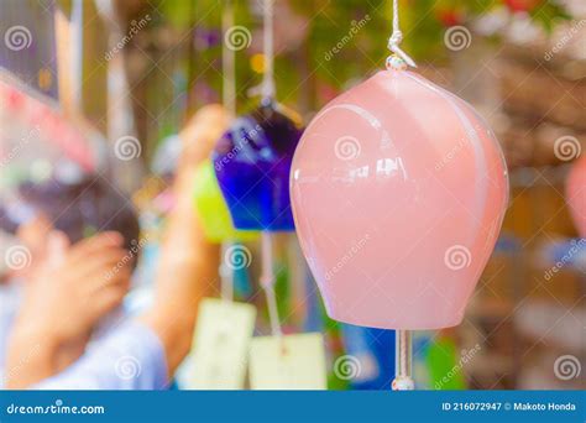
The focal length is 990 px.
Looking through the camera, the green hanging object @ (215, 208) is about 23 inches away.
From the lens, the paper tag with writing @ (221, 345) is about 23 inches away.
